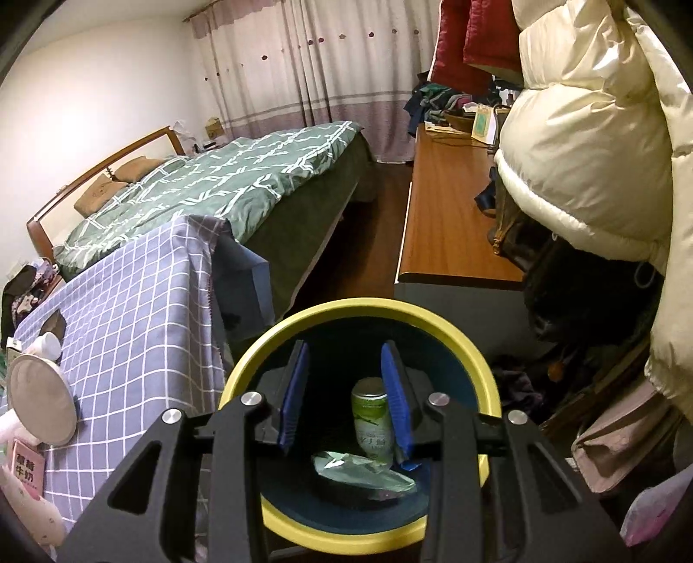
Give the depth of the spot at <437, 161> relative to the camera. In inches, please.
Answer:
36.4
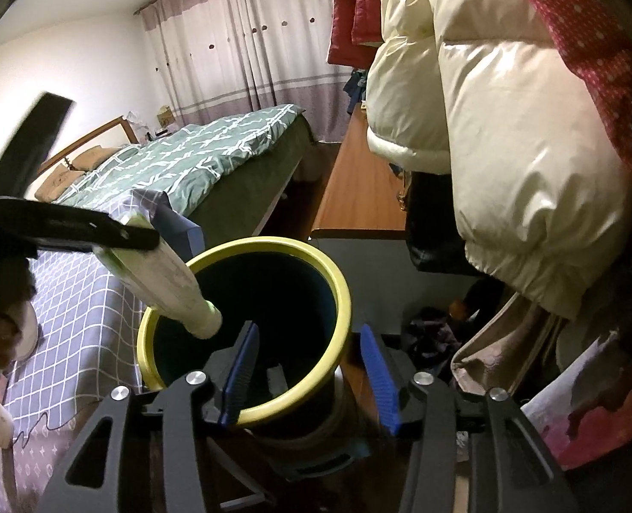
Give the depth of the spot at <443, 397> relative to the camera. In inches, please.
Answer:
2.6
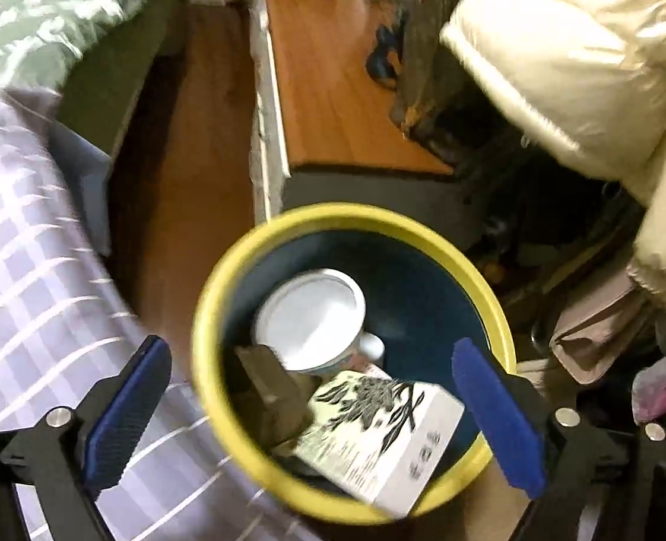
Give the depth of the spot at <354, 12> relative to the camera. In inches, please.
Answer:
35.7
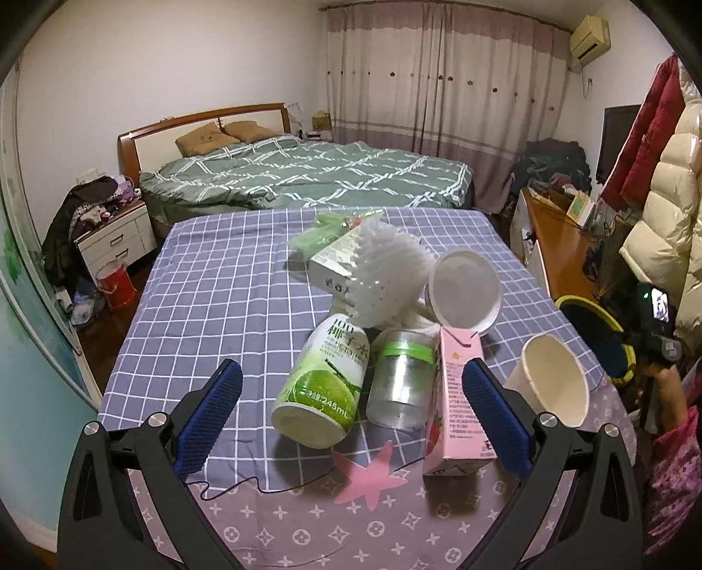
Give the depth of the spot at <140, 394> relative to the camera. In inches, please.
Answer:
7.7
